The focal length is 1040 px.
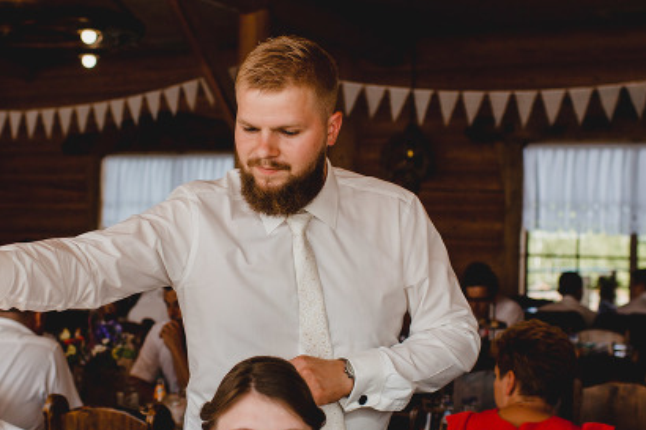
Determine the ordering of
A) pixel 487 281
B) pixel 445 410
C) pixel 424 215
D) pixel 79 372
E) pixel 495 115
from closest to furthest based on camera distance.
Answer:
pixel 424 215 → pixel 445 410 → pixel 79 372 → pixel 487 281 → pixel 495 115

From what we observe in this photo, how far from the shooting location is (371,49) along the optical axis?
10.3 metres

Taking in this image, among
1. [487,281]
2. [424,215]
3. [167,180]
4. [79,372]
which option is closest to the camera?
[424,215]

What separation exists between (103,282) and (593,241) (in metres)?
9.51

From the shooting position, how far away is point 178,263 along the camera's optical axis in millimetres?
2306

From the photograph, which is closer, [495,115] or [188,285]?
[188,285]

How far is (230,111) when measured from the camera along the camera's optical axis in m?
8.40

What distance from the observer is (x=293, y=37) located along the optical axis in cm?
220

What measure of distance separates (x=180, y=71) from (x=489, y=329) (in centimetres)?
623

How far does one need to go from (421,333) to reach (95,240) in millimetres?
731

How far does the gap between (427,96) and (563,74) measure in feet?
4.97

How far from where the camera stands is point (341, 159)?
37.1 feet

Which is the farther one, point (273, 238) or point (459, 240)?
point (459, 240)

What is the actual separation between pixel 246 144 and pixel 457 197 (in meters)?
9.23

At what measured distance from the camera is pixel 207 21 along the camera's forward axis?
34.7ft

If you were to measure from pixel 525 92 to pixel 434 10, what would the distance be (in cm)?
115

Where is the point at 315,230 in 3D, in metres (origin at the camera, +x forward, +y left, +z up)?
(2.30, 0.02, -0.03)

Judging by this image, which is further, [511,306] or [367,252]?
[511,306]

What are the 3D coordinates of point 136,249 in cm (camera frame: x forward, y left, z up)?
(221, 40, -7)

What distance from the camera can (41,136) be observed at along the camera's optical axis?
1352 centimetres

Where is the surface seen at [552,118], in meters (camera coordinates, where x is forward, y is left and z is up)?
(9.82, -2.12, 0.89)

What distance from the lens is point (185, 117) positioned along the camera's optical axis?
1248 cm

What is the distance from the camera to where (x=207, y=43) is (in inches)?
316
